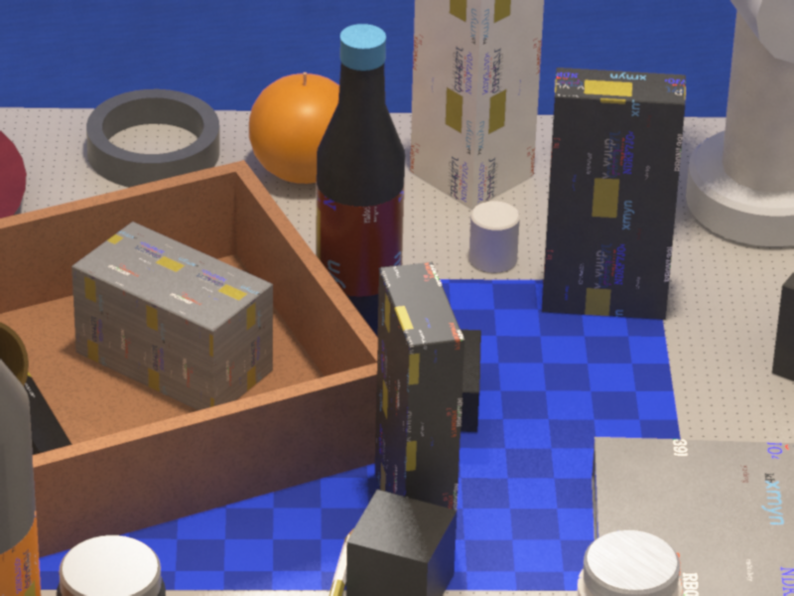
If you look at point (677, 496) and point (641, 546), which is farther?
point (677, 496)

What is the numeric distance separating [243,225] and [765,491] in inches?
17.42

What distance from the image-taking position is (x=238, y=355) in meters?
2.126

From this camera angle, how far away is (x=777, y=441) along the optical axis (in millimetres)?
2130

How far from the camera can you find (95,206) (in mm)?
2202

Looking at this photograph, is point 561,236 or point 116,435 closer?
point 116,435

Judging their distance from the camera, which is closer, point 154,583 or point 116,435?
point 154,583

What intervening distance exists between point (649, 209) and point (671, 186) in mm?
24

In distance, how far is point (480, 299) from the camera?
225.0 centimetres

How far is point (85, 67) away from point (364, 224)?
46.2 cm

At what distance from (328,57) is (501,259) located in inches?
12.98

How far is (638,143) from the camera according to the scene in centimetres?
214.8

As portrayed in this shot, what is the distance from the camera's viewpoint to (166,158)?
2.341 metres

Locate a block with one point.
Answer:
(401,548)

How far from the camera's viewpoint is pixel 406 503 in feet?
6.524

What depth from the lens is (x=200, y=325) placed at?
6.861 ft

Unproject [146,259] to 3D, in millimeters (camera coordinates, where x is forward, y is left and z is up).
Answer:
(2148, 169, 26)

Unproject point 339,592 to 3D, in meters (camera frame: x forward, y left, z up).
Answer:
(1.990, 0.036, -0.184)
